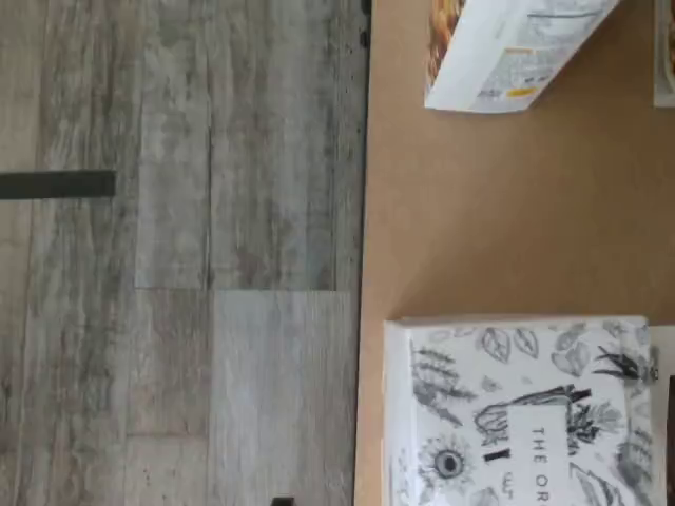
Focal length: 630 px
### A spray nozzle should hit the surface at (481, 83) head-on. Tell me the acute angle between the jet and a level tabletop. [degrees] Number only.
0

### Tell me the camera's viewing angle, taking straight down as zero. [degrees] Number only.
6

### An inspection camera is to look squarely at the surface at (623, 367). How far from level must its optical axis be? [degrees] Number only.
78

